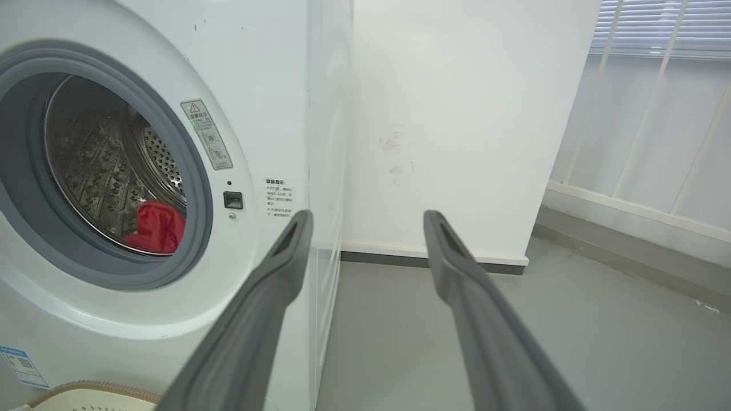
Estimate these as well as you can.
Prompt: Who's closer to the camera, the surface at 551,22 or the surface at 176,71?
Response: the surface at 176,71

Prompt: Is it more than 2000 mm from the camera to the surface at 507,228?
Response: nope

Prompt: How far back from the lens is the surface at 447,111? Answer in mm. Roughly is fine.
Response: 876 mm

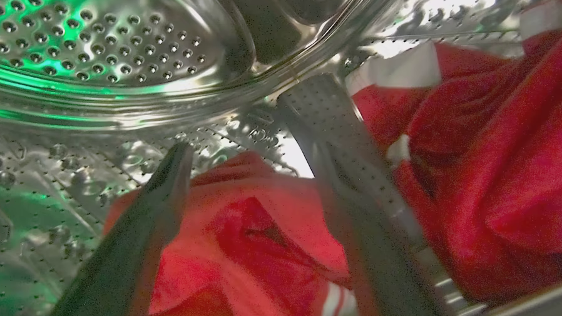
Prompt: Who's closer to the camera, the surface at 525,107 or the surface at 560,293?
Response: the surface at 560,293

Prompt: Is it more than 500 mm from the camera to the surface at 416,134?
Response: nope

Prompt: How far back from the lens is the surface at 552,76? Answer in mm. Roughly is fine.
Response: 154 mm

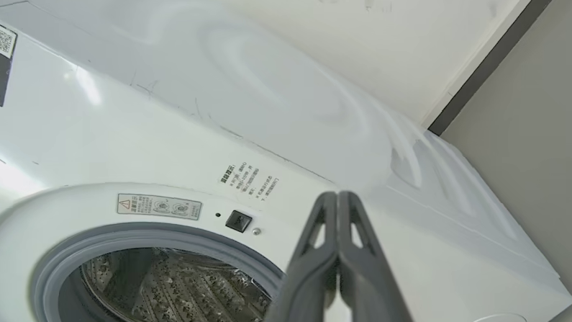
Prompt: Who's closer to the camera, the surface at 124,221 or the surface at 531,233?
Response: the surface at 124,221

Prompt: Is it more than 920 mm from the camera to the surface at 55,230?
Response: nope

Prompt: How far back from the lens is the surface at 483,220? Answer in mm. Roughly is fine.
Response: 501 mm

